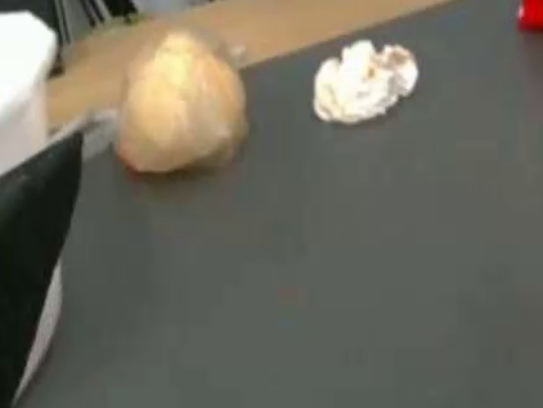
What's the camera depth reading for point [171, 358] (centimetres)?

24.5 cm from the camera.

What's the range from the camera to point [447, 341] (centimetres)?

Looks like 22.8 cm.

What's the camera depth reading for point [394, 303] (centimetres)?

Estimated at 24.9 cm.

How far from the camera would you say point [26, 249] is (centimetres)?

Depth: 10.4 cm.

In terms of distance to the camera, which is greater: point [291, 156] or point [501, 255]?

Point [291, 156], by depth.

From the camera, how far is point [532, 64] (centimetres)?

Point [532, 64] sits about 41.3 cm away.

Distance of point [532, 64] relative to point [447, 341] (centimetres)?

roughly 24.1 cm

